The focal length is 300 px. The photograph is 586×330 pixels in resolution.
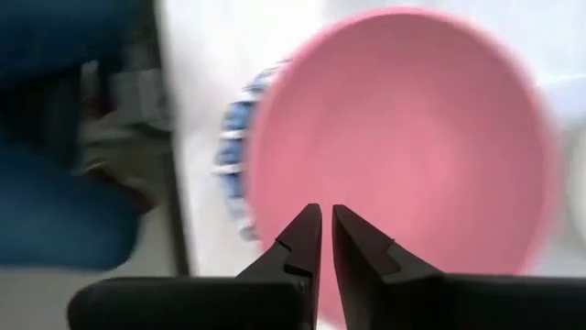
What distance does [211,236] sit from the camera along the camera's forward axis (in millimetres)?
288

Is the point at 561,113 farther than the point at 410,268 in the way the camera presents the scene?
Yes

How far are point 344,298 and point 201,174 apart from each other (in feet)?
0.795

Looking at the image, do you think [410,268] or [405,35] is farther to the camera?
[405,35]

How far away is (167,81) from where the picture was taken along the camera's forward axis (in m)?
0.310

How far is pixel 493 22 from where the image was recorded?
33.8 cm

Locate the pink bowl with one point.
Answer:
[402, 146]

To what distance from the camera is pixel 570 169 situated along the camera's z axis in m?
0.315

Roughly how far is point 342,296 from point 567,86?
1.313ft

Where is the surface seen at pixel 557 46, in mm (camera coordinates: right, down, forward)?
(298, -135, 336)

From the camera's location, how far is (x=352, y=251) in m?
0.073

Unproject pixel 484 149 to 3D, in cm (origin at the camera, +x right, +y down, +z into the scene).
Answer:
(11.4, -0.9, 17.8)

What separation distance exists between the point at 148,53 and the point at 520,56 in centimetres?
40.8

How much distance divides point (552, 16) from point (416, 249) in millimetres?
352

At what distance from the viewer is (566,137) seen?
1.052 ft

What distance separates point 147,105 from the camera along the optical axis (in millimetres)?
247

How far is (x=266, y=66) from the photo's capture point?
31.7 cm
